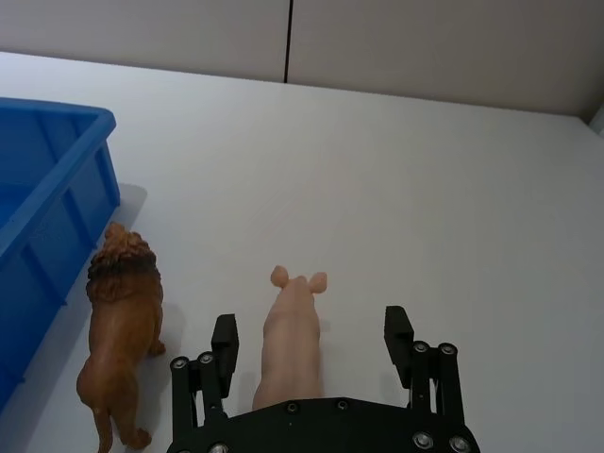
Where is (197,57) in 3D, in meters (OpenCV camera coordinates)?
(-0.137, -0.224, 0.488)

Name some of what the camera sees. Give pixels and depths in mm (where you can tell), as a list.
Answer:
- brown lion (118,330): 162 mm
- pink pig (293,354)
- table (425,189): 362 mm

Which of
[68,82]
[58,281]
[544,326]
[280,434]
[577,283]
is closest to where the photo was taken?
[280,434]

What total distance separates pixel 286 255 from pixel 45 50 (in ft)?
1.521

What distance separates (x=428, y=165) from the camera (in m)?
0.392

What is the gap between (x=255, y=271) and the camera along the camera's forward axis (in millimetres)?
269

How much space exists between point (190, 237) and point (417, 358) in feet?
0.645

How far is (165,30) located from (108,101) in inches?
4.99

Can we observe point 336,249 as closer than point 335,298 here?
No

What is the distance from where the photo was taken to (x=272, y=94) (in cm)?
47.0

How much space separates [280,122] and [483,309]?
0.934 ft

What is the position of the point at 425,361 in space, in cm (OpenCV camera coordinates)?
(4.9, 5.4, 14.7)

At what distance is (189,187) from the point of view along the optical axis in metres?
0.329

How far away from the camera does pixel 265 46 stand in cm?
47.6

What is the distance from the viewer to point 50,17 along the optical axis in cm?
46.1

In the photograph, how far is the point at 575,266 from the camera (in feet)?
0.996

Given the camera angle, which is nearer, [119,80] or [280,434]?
[280,434]

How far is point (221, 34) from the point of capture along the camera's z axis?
0.468 meters
